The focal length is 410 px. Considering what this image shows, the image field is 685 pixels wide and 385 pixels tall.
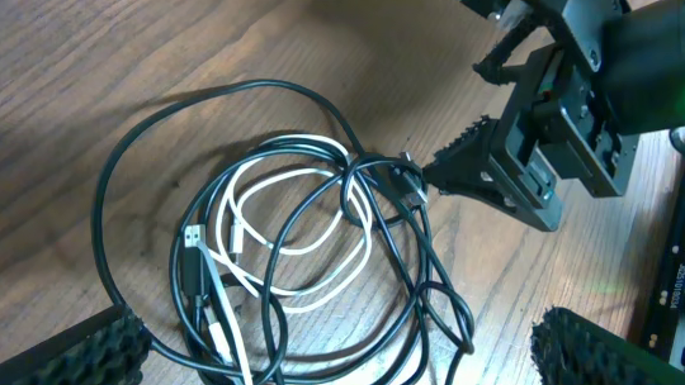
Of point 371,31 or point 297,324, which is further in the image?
point 371,31

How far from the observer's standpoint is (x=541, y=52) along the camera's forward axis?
0.204 meters

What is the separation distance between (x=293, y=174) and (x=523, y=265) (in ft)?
0.645

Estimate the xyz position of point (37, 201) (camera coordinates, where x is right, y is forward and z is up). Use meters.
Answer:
(-0.164, 0.220, -0.005)

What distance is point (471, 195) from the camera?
0.242 m

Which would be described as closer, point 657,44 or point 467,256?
point 657,44

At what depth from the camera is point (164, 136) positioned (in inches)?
9.88

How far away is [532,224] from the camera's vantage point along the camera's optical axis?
8.35 inches

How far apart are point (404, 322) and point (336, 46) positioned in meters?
0.206

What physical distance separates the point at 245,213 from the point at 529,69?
0.179 meters

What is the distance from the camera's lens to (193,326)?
0.227m

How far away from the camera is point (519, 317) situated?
0.313 metres

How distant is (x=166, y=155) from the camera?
24.9cm

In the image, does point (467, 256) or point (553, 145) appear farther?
point (467, 256)

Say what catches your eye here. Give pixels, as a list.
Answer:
- white cable (300, 251)

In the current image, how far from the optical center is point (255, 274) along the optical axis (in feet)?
0.826

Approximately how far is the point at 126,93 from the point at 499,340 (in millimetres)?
304

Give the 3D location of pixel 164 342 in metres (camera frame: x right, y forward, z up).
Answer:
(-0.098, 0.226, -0.082)
